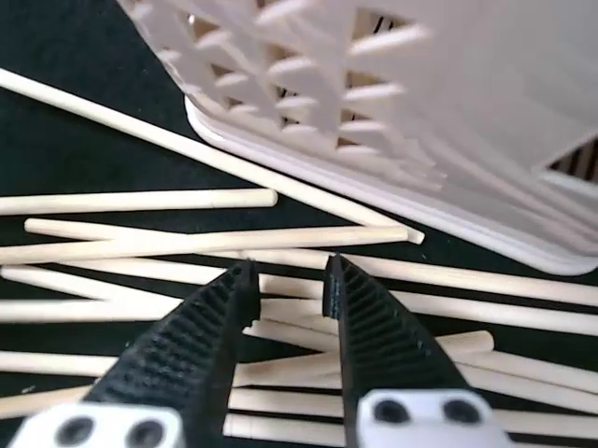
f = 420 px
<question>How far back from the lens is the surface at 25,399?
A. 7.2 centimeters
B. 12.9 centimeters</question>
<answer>B</answer>
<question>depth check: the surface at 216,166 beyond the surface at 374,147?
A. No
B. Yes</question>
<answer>B</answer>
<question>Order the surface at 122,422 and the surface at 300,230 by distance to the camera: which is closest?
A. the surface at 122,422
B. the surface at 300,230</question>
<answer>A</answer>
